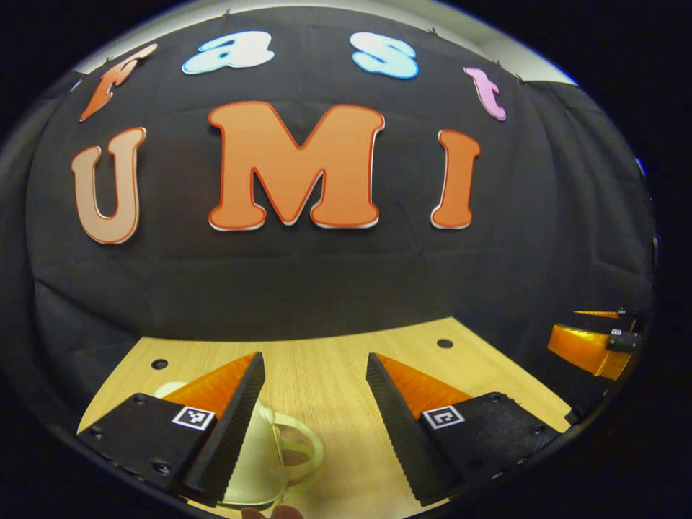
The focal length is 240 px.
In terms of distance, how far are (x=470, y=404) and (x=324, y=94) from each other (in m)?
0.549

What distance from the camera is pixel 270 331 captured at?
0.605 meters

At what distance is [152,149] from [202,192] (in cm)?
17.5

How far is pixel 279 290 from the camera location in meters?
0.546

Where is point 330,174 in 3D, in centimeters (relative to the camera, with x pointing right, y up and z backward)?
(-2.7, 19.5, -43.4)

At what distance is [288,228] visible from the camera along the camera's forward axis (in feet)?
1.560

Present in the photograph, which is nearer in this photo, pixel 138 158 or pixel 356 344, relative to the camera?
pixel 138 158

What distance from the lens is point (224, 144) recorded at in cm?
35.2

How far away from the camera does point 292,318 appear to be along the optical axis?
0.597 metres

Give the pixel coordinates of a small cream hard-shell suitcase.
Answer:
[254, 462]

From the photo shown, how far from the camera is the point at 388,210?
0.523m

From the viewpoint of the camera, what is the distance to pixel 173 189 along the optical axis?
0.364 metres

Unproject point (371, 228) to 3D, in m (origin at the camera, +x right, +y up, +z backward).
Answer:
(0.060, 0.080, -0.528)

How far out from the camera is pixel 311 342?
66.5cm

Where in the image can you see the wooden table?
[330,404]

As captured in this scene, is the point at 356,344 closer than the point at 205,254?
No

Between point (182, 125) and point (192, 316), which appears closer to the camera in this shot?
point (182, 125)

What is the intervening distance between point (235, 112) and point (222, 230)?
291 millimetres

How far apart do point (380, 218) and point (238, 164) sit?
338mm
